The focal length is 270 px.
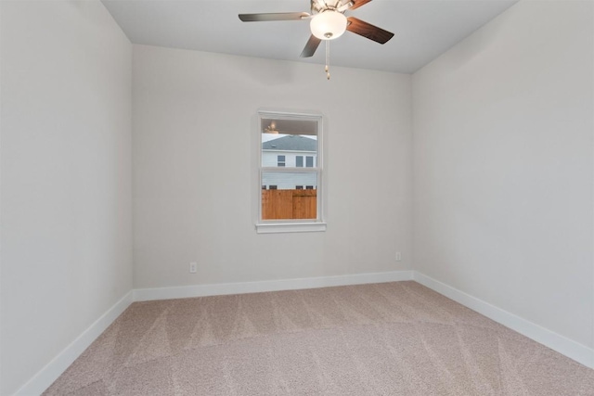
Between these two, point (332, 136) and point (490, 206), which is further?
point (332, 136)

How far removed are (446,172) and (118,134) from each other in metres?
3.58

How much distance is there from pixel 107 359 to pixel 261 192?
6.95 ft

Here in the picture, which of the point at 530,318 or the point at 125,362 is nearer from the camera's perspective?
the point at 125,362

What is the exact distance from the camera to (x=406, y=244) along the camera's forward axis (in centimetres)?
385

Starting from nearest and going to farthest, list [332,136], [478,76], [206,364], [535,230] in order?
[206,364], [535,230], [478,76], [332,136]

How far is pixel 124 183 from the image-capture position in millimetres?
2865

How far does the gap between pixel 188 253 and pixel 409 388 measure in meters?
2.53

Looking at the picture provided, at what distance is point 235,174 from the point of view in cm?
332

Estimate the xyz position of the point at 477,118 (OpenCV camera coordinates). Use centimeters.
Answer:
(184, -81, 280)

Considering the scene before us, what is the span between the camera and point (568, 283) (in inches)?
80.8

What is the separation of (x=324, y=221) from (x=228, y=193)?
4.16 feet

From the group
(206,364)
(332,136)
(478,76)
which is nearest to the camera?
(206,364)

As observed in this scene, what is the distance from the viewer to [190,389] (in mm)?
1675

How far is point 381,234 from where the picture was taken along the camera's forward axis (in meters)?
3.77

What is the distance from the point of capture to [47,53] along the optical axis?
1727mm

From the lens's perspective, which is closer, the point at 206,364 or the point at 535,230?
the point at 206,364

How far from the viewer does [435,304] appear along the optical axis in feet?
9.75

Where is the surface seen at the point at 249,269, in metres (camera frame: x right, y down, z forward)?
(-0.59, 0.88, 3.37)

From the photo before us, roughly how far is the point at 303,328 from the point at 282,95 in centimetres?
266

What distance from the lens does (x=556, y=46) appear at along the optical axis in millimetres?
2109

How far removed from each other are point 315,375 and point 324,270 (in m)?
1.80

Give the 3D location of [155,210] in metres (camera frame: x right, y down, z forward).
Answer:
(-1.60, 0.15, 3.11)
